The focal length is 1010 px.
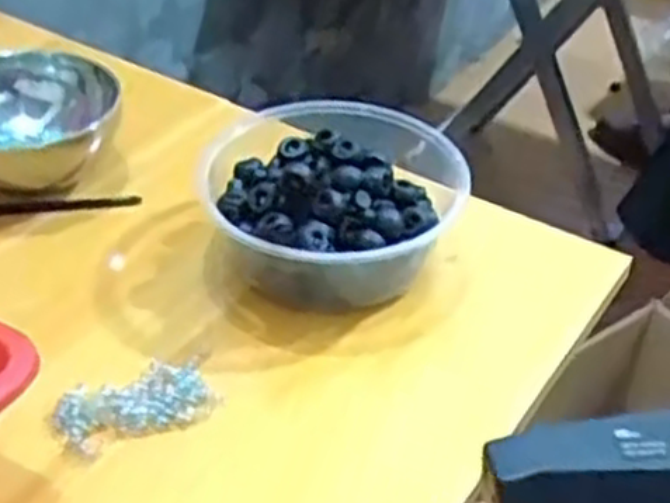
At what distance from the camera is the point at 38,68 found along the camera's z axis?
606 mm

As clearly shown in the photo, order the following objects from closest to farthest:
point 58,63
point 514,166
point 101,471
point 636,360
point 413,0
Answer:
point 101,471
point 58,63
point 636,360
point 413,0
point 514,166

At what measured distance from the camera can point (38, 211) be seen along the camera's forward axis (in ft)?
1.95

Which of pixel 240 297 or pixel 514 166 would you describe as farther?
pixel 514 166

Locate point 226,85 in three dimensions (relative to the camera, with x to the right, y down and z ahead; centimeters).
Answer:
(-12.4, -19.1, 116.9)

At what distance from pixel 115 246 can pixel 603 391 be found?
23.70 inches

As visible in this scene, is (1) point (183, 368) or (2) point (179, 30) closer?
(1) point (183, 368)

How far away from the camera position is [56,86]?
2.005ft

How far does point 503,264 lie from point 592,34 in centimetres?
100.4

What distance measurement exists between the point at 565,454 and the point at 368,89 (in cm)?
126.2

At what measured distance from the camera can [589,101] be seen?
169.0cm

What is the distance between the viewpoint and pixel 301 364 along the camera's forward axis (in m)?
0.50

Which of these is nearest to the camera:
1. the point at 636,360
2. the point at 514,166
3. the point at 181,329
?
the point at 181,329

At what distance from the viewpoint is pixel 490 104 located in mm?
1549

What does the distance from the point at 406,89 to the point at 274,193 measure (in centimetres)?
104.7

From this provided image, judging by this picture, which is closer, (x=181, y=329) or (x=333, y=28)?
(x=181, y=329)

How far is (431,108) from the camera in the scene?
5.252ft

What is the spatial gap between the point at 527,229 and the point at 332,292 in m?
0.15

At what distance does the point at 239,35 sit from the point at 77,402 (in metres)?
0.77

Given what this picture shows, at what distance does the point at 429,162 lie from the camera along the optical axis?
1.964 feet

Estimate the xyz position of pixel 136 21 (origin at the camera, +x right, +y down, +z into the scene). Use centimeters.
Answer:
(-19.0, -22.1, 98.4)

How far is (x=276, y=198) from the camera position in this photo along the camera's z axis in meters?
0.52

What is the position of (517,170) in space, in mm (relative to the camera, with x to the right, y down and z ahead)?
(302, -134, 1657)
